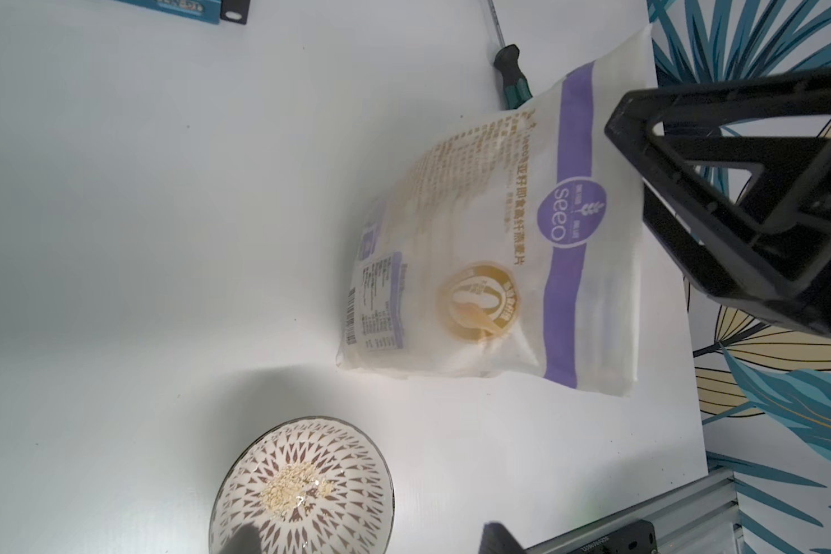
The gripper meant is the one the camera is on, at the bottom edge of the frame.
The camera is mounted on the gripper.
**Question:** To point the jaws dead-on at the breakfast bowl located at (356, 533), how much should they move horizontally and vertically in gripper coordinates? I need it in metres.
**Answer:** Go 0.008 metres left and 0.151 metres down.

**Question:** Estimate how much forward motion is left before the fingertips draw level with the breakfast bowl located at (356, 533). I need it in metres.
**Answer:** Looks like 0.110 metres.

